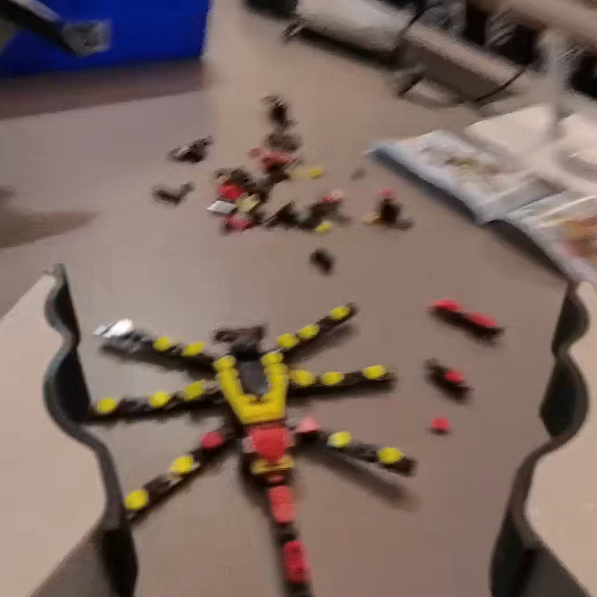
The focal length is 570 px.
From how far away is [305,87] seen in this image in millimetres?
625

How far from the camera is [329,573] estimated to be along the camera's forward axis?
232 millimetres

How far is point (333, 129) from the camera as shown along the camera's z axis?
21.73 inches

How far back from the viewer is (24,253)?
361 millimetres

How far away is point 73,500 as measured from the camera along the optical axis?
2.88 inches

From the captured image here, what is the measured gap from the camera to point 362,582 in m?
0.230

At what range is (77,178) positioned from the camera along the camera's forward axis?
0.430 m
